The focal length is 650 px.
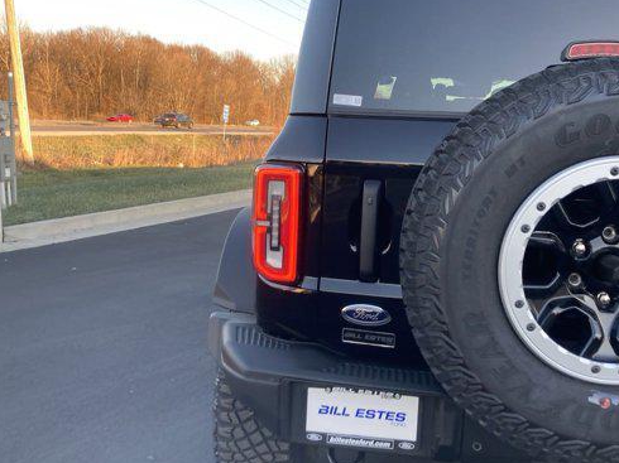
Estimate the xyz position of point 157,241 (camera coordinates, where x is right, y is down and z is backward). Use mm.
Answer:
(-1905, 125, -8201)

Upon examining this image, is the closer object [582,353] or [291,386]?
[582,353]

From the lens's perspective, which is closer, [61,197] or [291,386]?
[291,386]

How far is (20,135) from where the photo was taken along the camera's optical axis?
56.8ft

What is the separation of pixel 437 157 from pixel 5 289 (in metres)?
5.18

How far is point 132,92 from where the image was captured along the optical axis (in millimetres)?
67817

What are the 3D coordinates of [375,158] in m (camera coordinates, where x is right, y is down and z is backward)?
(0.21, -0.23, -1.99)

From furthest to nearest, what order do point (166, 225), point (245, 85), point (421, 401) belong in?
point (245, 85) > point (166, 225) > point (421, 401)

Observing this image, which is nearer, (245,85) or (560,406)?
(560,406)

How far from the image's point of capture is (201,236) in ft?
28.4

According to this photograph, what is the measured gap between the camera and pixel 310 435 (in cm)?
203

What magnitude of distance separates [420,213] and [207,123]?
68848 mm

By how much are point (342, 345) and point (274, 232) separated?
42 centimetres

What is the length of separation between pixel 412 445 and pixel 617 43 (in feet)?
4.66

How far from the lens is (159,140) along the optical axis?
28.3 metres

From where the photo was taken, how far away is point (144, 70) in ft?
227

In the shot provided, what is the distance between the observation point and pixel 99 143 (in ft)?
95.3

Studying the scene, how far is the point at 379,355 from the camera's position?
205 centimetres

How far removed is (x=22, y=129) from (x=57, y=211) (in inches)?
342

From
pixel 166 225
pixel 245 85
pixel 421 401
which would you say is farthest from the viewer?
pixel 245 85

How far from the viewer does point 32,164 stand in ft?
55.5

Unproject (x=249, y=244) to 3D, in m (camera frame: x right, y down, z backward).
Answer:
(-0.24, 0.05, -2.63)

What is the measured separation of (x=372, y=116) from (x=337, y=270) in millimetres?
512
